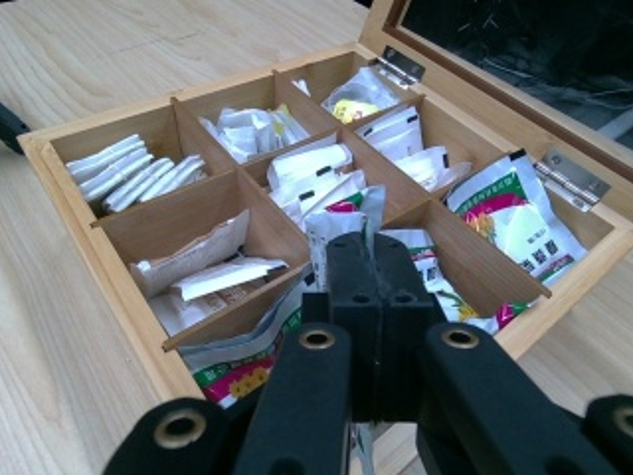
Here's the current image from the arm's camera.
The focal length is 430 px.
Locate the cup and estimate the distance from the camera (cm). No cup in view
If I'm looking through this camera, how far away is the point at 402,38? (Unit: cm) 29.7 cm
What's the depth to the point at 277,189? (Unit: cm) 22.5 cm
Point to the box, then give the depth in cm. 121,287, 16.8 cm
